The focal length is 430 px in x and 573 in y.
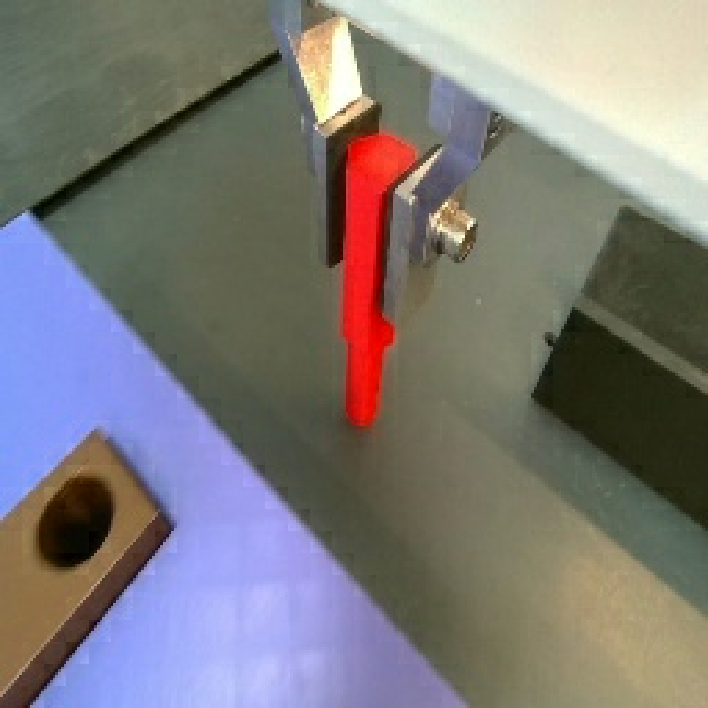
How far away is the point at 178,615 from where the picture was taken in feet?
0.358

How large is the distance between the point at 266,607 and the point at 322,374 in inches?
4.25

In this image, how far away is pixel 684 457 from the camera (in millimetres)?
167

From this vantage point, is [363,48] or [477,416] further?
[363,48]

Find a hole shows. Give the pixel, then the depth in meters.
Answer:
(70, 537), 0.119 meters

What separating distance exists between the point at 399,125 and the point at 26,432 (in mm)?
267

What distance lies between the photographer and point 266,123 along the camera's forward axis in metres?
0.311

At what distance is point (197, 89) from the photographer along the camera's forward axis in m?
0.311

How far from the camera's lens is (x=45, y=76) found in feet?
0.841

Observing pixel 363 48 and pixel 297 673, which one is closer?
pixel 297 673

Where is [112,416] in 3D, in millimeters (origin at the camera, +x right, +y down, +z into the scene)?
(-74, 14, 136)

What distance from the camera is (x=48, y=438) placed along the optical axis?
0.132 m

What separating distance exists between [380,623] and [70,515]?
87 mm

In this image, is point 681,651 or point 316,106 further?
point 681,651

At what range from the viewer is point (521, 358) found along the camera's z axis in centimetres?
21.6

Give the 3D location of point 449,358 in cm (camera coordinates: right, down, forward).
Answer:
(5.2, 0.0, 21.6)

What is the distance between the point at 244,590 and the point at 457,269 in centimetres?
18.0

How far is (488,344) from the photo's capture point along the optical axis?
22.0cm
